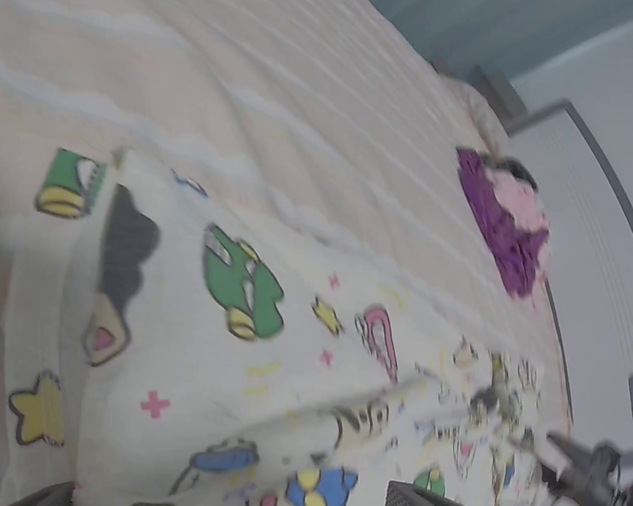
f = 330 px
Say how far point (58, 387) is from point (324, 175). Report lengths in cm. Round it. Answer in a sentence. Between point (58, 387) and point (324, 175), the distance is 22 cm.
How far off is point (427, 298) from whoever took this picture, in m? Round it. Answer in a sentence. Point (427, 298) appears at a camera distance of 0.30 m.
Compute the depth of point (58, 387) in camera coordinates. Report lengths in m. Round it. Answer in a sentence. Measured from the camera, point (58, 387) is 0.07 m away.
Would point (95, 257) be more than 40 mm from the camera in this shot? yes
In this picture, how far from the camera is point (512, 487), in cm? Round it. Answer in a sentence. From where the picture was taken, point (512, 487) is about 27 cm away.
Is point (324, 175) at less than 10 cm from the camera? no
